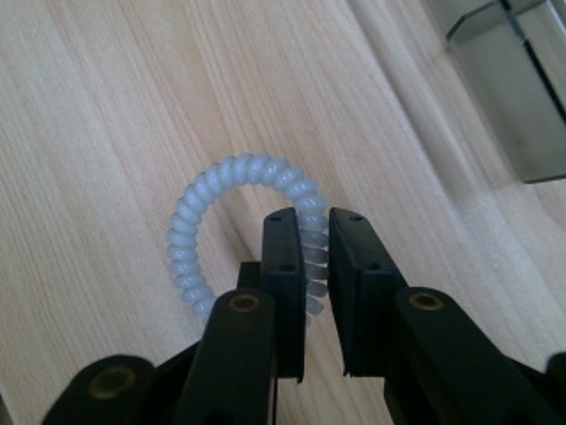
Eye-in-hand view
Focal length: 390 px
[request] i need the depth for the surface at (84,137)
[reply] The camera is 15.4 centimetres from the surface at (84,137).
[request] How much distance lies between the surface at (356,261) and the surface at (310,52), point to point?
[reply] Best guess: 10.9 centimetres.
[request] Which lies at a shorter distance from the camera: the surface at (356,261) or the surface at (41,390)?
[reply] the surface at (356,261)
[request] In this picture, how far from the camera is the surface at (91,234)?
[reply] It's roughly 15.3 centimetres from the lens.
